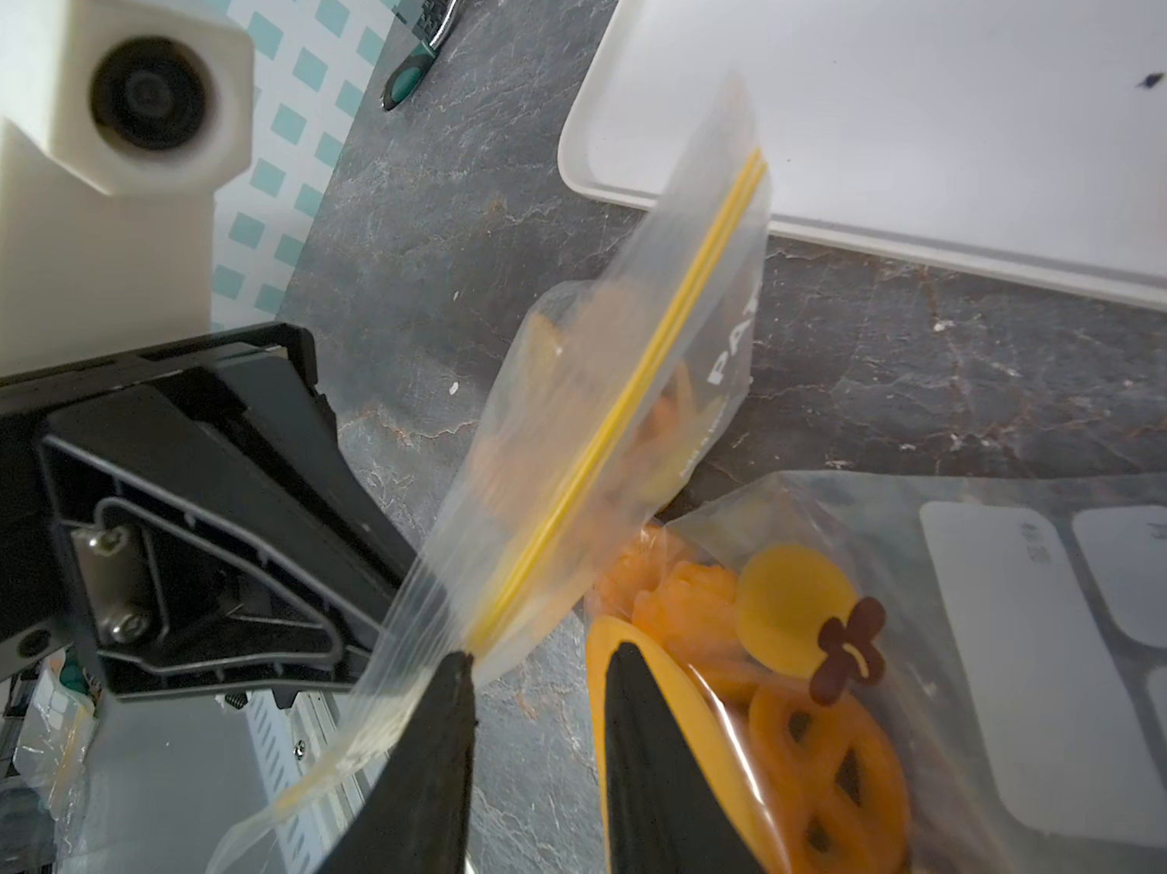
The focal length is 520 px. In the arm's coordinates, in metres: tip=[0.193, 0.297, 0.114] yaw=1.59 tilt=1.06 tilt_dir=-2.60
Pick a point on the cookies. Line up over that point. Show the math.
Cookies: at (818, 757)
Spot straight below the gripper: (708, 671)
Gap right in the image ~ 0.025 m
Gap up in the image ~ -0.015 m
Image right, in the arm's axes = (cos(yaw), sin(yaw)) = (cos(1.59), sin(1.59)) = (-0.019, 1.000)
Image up, in the arm's axes = (-sin(yaw), cos(yaw)) = (-1.000, -0.019)
Move = gap right * image right + gap up * image up = 0.025 * (-0.019, 1.000) + (-0.015) * (-1.000, -0.019) = (0.015, 0.025) m
New position = tip + move = (0.193, 0.297) + (0.015, 0.025) = (0.208, 0.322) m
Distance to move = sqrt(0.015**2 + 0.025**2) = 0.029 m
Lined up to begin with (within 0.02 m)? 0.029 >= 0.02, so no
